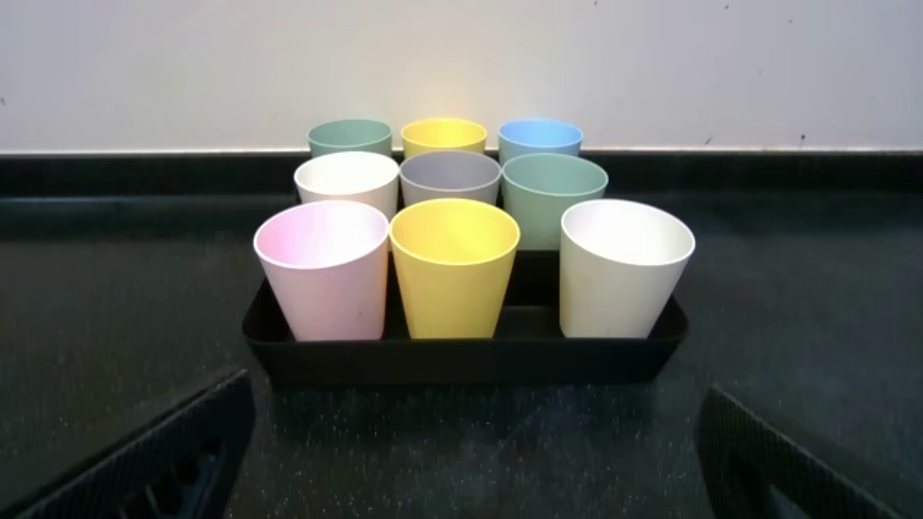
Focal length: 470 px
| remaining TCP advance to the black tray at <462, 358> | 14 cm |
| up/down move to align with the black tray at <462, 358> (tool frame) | down: 10 cm |
